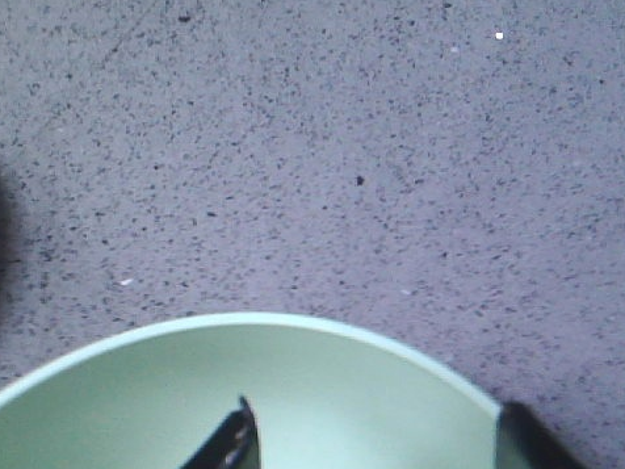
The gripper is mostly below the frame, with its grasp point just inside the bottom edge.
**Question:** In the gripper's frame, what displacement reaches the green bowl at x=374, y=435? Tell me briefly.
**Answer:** It's 2mm right, 51mm down and 80mm forward.

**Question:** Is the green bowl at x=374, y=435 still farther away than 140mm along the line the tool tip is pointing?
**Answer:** nope

